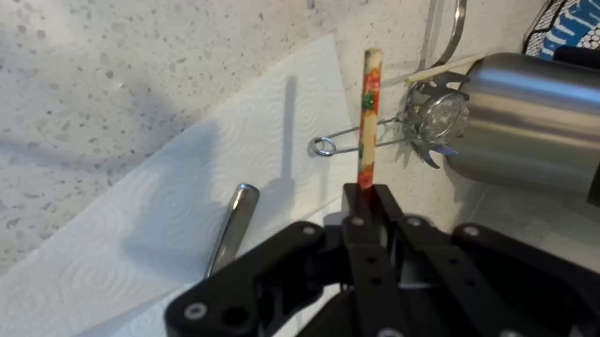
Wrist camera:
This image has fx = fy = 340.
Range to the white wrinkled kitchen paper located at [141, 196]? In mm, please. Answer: around 169 mm
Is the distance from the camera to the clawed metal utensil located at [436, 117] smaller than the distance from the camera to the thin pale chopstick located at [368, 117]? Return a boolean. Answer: false
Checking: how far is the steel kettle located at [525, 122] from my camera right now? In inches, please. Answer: around 14.6 in
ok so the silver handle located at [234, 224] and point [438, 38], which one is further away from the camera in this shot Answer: point [438, 38]
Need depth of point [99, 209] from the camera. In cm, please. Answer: around 15.7 cm
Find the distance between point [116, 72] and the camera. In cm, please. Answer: around 14.5 cm
